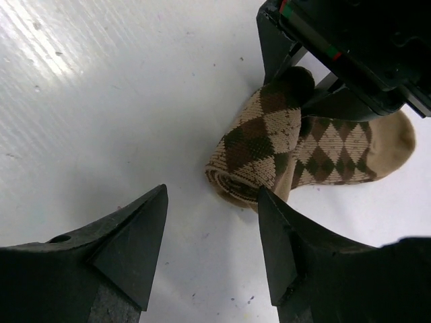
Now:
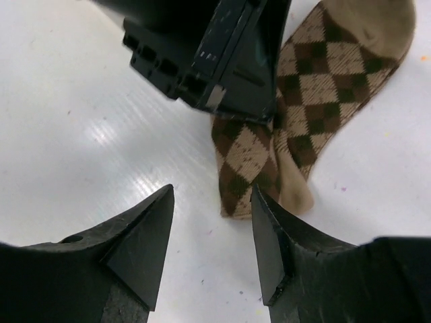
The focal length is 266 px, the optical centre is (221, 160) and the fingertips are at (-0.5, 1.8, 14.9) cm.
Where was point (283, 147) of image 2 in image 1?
[295, 156]
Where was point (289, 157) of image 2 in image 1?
[293, 168]
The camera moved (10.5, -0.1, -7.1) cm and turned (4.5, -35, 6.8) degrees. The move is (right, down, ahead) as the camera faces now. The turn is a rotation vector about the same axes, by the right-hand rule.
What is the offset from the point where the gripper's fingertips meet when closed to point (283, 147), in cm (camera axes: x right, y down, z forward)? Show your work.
Same point in image 1: (295, 156)
Lens distortion: small
Corrected for the turn = (295, 156) rotated by (-4.5, 35, -6.8) degrees = (544, 154)
Shift in x = 544 - 283 = 261 px
Pixels from centre = 544 - 221 = 323 px
Depth = (focal length * move right - pixels from centre * move ahead) / shift = (266 * 10.5 - 323 * (-7.1)) / 261 = (2793 - (-2293.3)) / 261 = 5086.3 / 261 = 19.5 cm
Right of the camera = (x - centre x) * depth / focal length = (283 - 221) * 19.5 / 266 = 4.5 cm
Down from the camera = (y - centre y) * depth / focal length = (147 - 160) * 19.5 / 266 = -1.0 cm
From the fingertips = (right, down, depth) - fingertips = (4.5, -1.0, 19.5) - (-0.5, 1.8, 14.9) = (5.0, -2.8, 4.6) cm
Between the fingers? no
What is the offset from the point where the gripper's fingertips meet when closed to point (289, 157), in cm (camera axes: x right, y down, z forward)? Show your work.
Same point in image 1: (293, 168)
Lens distortion: small
Corrected for the turn = (293, 168) rotated by (-4.5, 35, -6.8) degrees = (543, 173)
Shift in x = 543 - 289 = 254 px
Pixels from centre = 543 - 221 = 322 px
Depth = (focal length * move right - pixels from centre * move ahead) / shift = (266 * 10.5 - 322 * (-7.1)) / 254 = (2793 - (-2286.2)) / 254 = 5079.2 / 254 = 20.0 cm
Right of the camera = (x - centre x) * depth / focal length = (289 - 221) * 20.0 / 266 = 5.1 cm
Down from the camera = (y - centre y) * depth / focal length = (157 - 160) * 20.0 / 266 = -0.2 cm
From the fingertips = (right, down, depth) - fingertips = (5.1, -0.2, 20.0) - (-0.5, 1.8, 14.9) = (5.6, -2.0, 5.1) cm
Between the fingers? no
